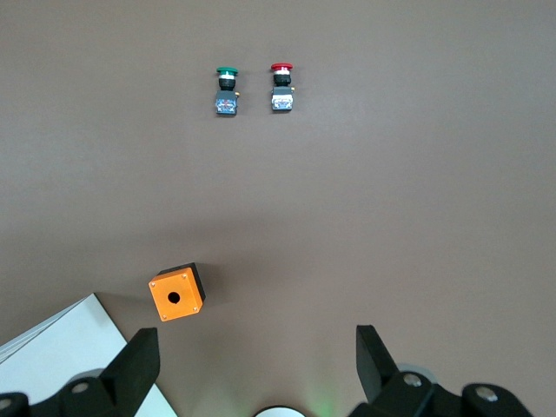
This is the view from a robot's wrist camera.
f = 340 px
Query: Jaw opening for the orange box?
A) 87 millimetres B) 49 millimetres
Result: A
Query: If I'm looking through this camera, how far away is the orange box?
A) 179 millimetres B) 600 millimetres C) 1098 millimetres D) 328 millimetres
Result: B
